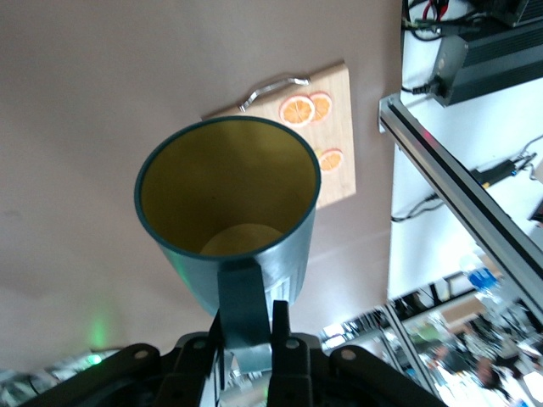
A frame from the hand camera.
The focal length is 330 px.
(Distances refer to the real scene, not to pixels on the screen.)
distance from the point at <5, 274> to the point at <223, 107> is roughly 54.4 centimetres
As the crow flies, the point at <135, 30> to the point at <99, 22> is 3.8 centimetres.
As the crow flies, the point at <109, 298> to the point at <299, 242> is 81.8 centimetres.
Checking the point at <299, 242> against the point at <109, 298>, the farther from the camera turns out to be the point at <109, 298>.
The camera sees the point at <5, 274> at a depth of 63.4 centimetres.
